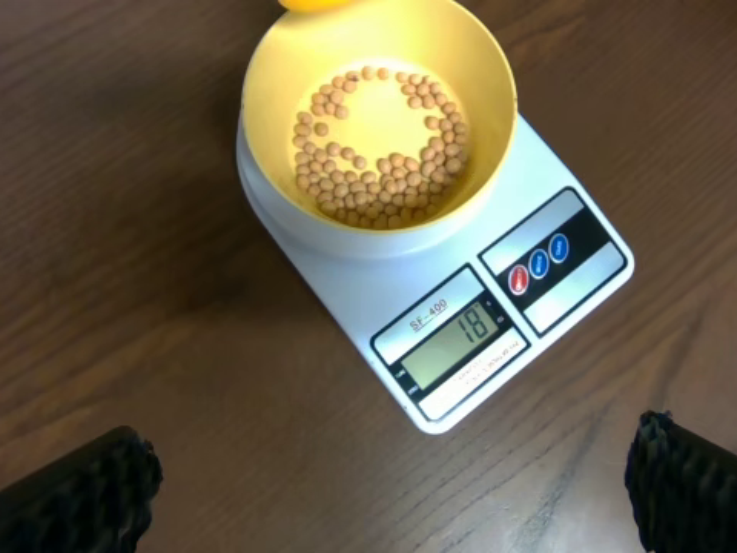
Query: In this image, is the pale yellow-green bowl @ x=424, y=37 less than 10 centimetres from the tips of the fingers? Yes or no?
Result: no
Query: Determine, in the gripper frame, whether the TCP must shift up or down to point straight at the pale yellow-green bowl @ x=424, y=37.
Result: It's up.
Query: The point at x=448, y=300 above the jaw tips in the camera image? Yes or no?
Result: Yes.
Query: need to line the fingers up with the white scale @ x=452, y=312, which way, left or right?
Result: That's right.
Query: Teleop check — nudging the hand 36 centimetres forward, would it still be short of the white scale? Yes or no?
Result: no
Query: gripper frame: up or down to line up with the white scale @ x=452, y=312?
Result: Move the gripper down.
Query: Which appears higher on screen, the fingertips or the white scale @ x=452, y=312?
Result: The white scale @ x=452, y=312 is higher in the picture.
